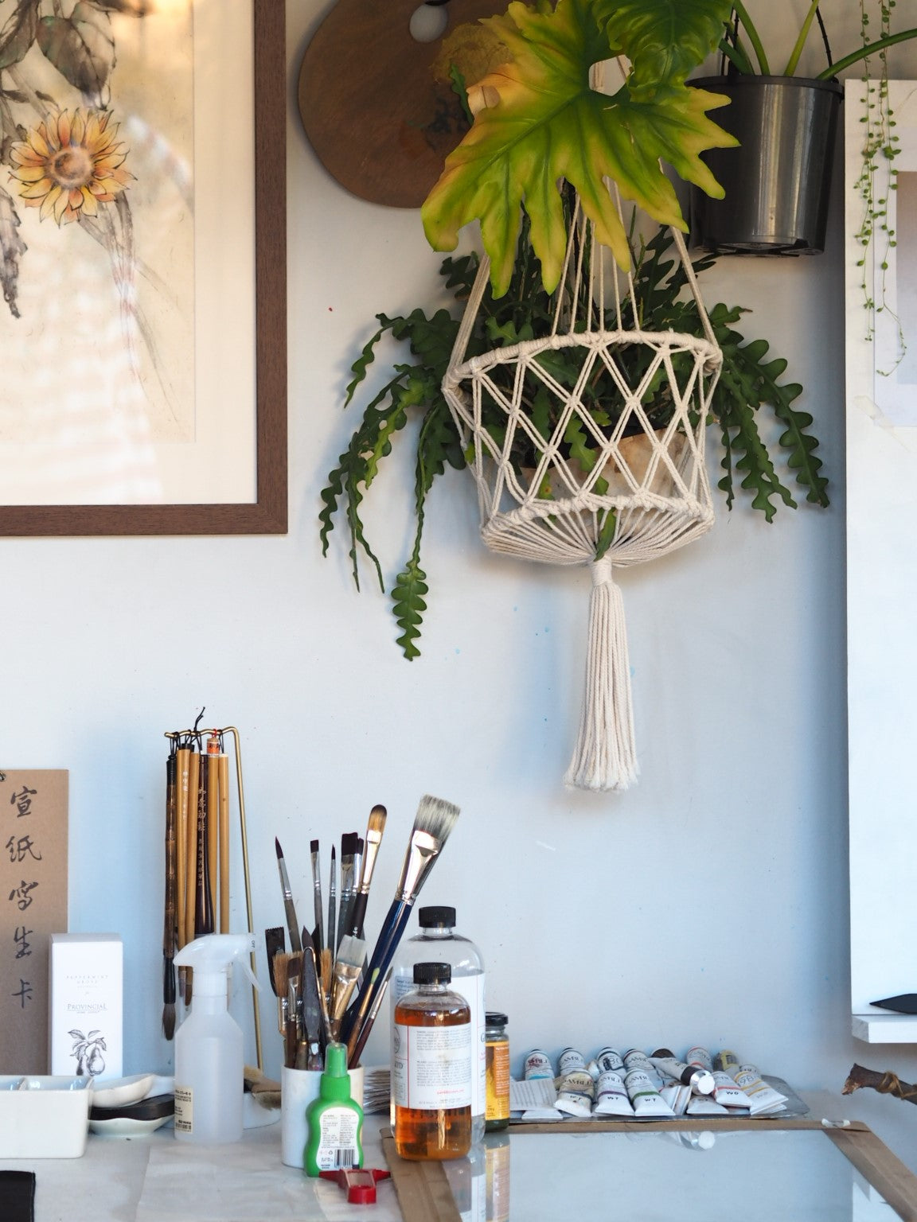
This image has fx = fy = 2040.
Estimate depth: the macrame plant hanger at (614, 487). approx. 1889 millimetres
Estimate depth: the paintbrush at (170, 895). approx. 1897 millimetres
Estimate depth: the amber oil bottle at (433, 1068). approx. 1680 millimetres
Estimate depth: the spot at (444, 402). approx. 1988 millimetres
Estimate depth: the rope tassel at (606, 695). approx. 1927 millimetres
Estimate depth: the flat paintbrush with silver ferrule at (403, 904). approx. 1780 millimetres
